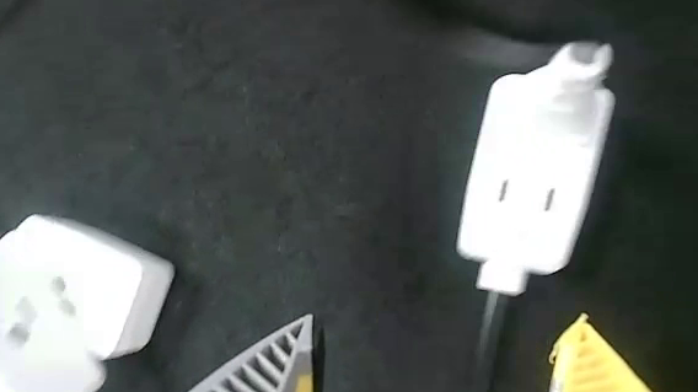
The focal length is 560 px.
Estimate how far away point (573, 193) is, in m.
0.147
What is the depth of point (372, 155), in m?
0.165
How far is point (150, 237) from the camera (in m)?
0.178
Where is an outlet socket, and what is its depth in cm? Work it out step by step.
Pixel: (533, 178)
Endpoints: (476, 151), (595, 179)
Size in the image = sqrt((595 - 476)^2 + (179 - 151)^2) = 122 px
Actual size ≈ 3.1 cm
Depth = focal length * actual size / size in the image = 560 * 3.1 / 122 = 14.2 cm
